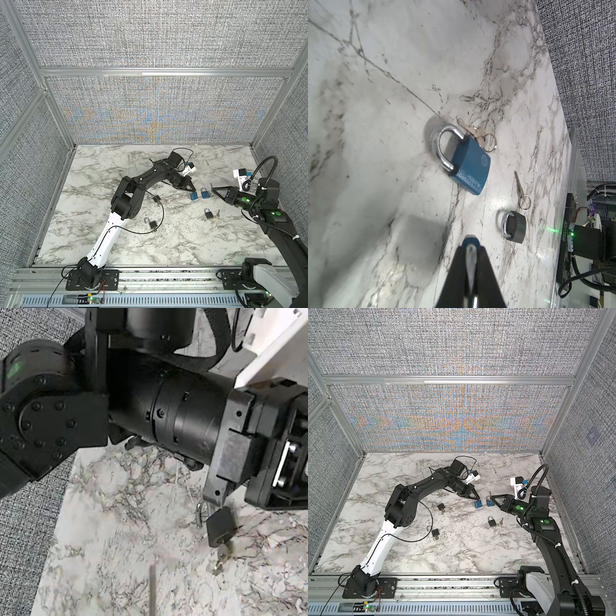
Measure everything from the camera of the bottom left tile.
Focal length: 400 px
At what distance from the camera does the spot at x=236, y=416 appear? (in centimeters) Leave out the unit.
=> 21.5
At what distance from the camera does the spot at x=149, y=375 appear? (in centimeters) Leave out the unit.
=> 27.4
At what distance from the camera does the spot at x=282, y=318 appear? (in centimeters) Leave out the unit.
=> 22.4
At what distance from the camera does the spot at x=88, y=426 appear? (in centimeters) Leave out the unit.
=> 25.9
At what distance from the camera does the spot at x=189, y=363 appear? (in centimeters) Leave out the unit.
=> 27.0
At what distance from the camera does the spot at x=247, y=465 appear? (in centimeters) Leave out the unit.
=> 22.4
